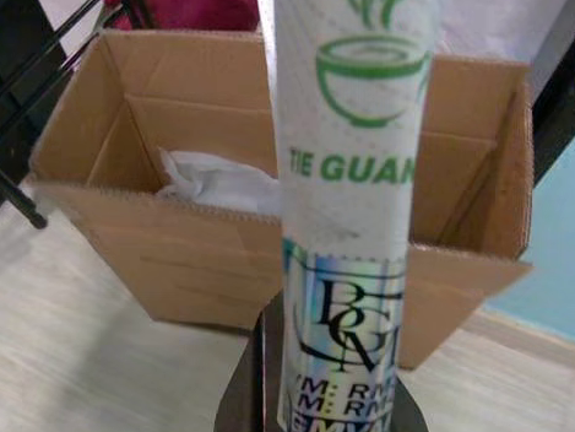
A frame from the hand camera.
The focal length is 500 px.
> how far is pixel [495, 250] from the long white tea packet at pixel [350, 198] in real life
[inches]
17.0
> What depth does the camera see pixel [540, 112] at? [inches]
17.2
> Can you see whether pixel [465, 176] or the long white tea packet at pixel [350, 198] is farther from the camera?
pixel [465, 176]
